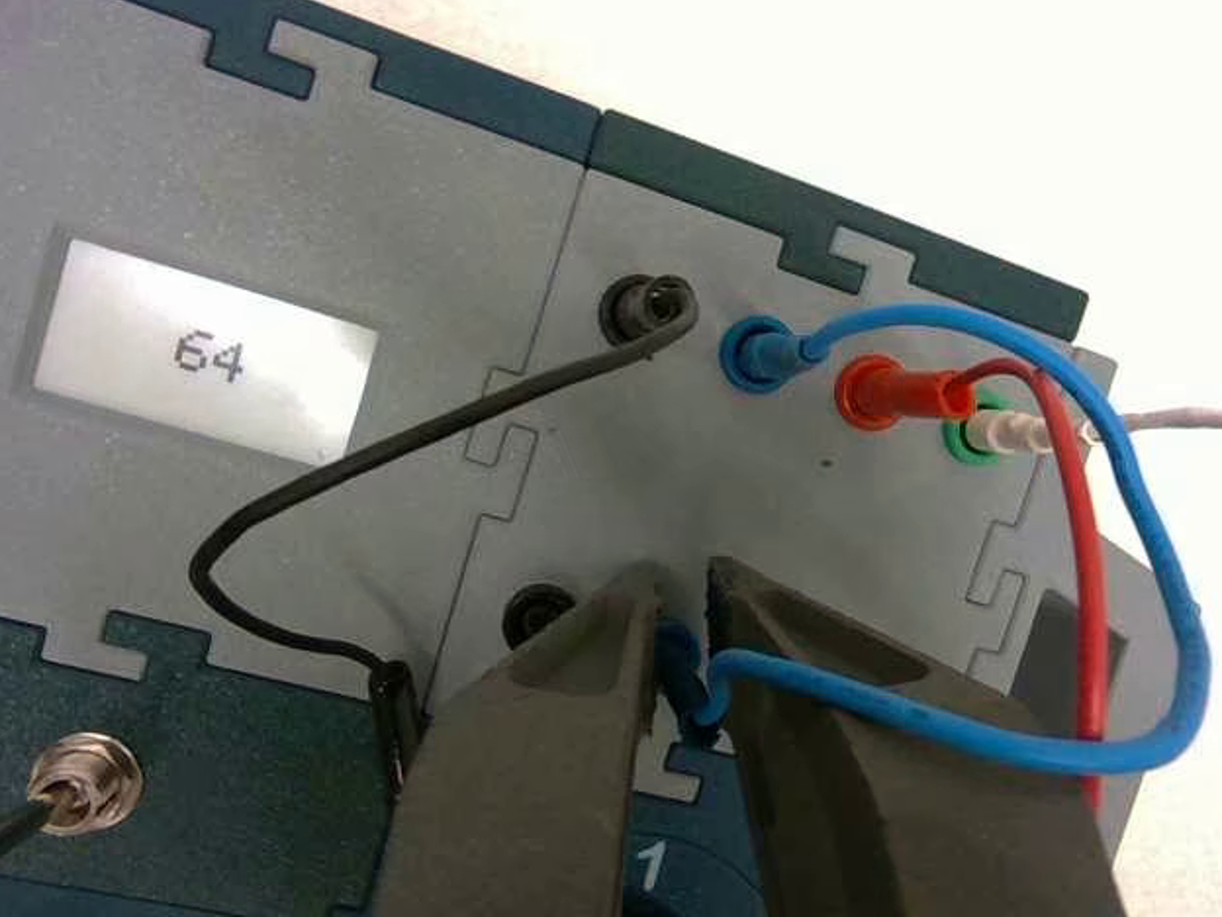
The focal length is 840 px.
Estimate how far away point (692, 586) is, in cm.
15.3
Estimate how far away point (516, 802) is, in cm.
7.1
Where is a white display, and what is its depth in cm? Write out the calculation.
Pixel: (173, 347)
Edges: (53, 312), (361, 399)
Apparent span = sqrt((361 - 53)^2 + (399 - 312)^2) = 320 px
Physical span ≈ 4.9 cm
Distance = focal length * physical span / apparent span = 840 * 4.9 / 320 = 12.9 cm
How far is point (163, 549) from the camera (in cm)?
13.8
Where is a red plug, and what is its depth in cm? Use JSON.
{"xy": [884, 392], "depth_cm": 14.5}
